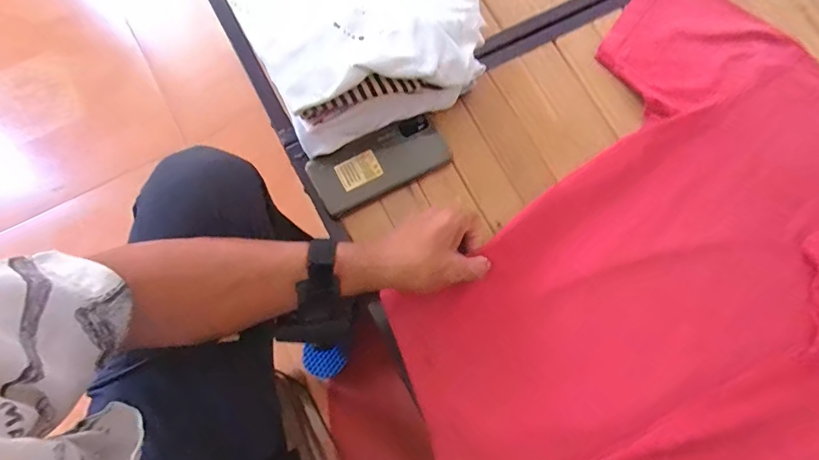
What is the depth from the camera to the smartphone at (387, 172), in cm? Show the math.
Edges: (317, 193), (439, 132)
Actual span across the line of sight: about 16.0 cm
Apparent span = sqrt((439 - 317)^2 + (193 - 132)^2) = 136 px
Focal length: about 430 px
Depth = focal length * actual span / apparent span = 430 * 16.0 / 136 = 50.6 cm
